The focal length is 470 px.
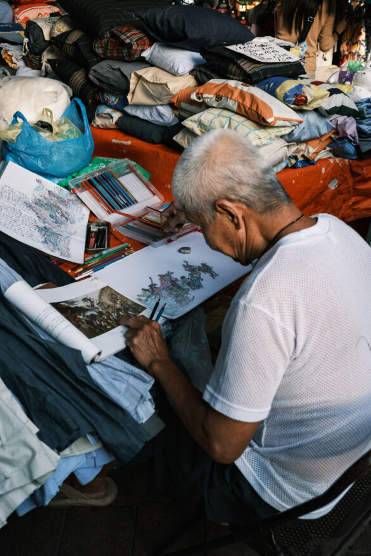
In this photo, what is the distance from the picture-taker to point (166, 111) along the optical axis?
2.70 m

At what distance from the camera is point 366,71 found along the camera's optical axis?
3.08 meters

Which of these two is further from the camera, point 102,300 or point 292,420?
point 102,300

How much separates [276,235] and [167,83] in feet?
5.67

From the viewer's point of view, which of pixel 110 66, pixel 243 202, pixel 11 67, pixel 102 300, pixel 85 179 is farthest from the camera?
pixel 11 67

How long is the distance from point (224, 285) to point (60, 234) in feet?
2.33

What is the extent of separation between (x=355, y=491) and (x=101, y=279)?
1.05m

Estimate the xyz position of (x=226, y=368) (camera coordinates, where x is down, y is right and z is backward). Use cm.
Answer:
(20, 9, -104)

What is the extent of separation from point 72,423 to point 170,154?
184 centimetres

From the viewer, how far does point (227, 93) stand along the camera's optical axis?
232 cm

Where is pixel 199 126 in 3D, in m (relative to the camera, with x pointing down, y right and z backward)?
(-0.77, 0.07, -2.38)

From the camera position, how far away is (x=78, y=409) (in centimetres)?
117

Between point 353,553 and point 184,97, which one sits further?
point 184,97

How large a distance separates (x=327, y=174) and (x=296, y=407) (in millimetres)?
1902

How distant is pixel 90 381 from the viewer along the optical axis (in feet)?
3.93

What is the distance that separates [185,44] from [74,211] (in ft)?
4.10

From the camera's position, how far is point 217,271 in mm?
1813

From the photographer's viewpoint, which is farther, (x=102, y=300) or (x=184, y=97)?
(x=184, y=97)

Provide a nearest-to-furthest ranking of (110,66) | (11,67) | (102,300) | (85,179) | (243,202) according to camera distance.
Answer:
1. (243,202)
2. (102,300)
3. (85,179)
4. (110,66)
5. (11,67)

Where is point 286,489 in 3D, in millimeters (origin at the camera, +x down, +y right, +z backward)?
(552, 263, -1216)

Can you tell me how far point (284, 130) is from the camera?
2342 millimetres

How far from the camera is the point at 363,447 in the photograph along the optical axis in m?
1.21

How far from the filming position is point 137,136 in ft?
9.20
